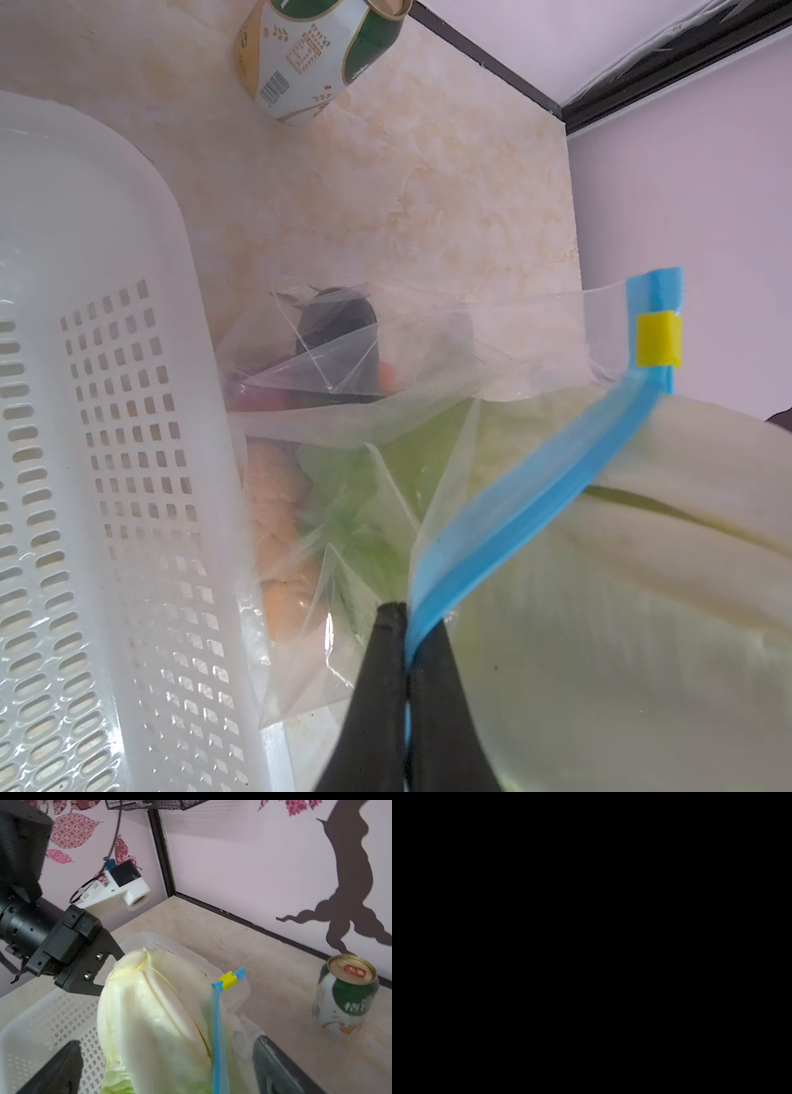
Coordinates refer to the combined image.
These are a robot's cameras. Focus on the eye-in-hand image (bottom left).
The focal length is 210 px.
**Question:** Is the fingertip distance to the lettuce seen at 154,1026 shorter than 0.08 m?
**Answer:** Yep.

